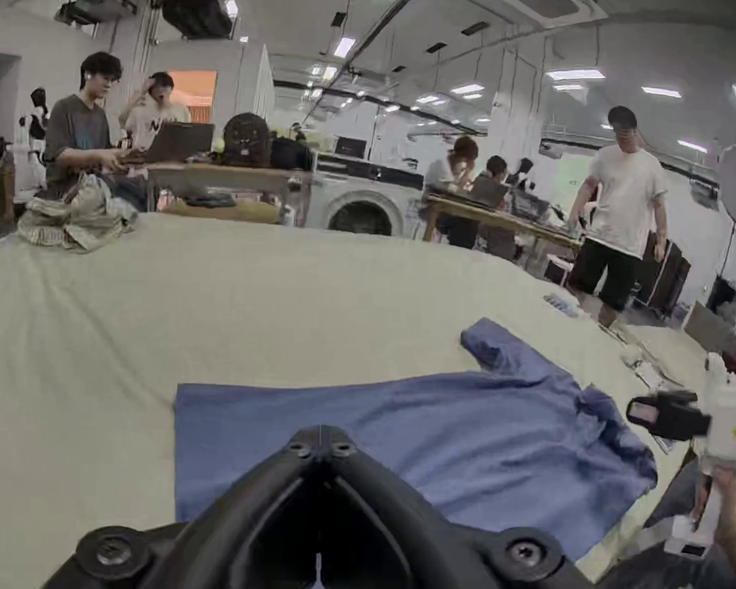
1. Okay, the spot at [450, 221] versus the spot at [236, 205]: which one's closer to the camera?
Looks like the spot at [236, 205].
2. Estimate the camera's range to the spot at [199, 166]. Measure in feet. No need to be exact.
That's 4 feet.
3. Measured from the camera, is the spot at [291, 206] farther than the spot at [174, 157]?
yes
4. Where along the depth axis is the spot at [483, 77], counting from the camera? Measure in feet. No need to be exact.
Close to 19 feet.
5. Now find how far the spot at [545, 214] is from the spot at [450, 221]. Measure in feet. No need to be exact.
Roughly 3 feet.
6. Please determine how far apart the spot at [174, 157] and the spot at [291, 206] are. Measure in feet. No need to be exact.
My estimate is 2 feet.
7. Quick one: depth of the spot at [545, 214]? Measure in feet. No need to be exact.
I'd say 7 feet.
